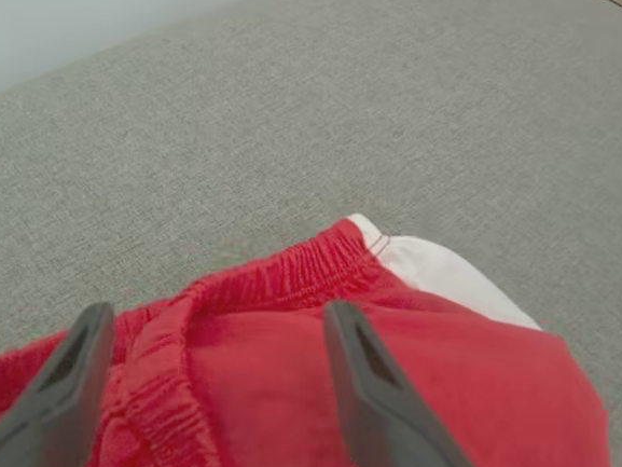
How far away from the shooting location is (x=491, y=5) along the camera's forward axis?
0.403 meters

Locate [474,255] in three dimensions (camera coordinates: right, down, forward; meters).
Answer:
(0.070, 0.010, 0.246)

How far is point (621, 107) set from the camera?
35.0 cm

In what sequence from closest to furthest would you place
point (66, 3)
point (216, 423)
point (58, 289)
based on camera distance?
point (216, 423)
point (58, 289)
point (66, 3)

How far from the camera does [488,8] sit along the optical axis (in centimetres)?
40.0

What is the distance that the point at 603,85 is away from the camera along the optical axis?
36.1 cm

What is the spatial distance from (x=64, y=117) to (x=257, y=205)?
112 millimetres

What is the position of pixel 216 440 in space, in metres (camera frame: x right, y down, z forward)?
(-0.020, 0.044, 0.106)

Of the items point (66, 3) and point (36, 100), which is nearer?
point (36, 100)

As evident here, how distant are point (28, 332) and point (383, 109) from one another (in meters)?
0.212

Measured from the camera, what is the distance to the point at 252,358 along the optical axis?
119mm

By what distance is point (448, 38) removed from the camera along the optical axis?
36.0cm

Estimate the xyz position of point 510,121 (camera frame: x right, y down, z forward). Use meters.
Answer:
(0.105, -0.059, 0.315)

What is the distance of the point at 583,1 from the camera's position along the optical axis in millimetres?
445

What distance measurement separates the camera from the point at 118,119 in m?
0.259

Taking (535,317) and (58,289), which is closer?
(58,289)

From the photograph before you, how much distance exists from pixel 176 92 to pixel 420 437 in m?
0.247

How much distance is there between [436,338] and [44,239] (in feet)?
0.522

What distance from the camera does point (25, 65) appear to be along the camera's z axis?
1.355ft

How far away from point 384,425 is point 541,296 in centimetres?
18.6

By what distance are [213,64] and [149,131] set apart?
69mm

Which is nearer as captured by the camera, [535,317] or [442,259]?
[442,259]

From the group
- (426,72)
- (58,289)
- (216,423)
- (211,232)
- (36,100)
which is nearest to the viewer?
(216,423)
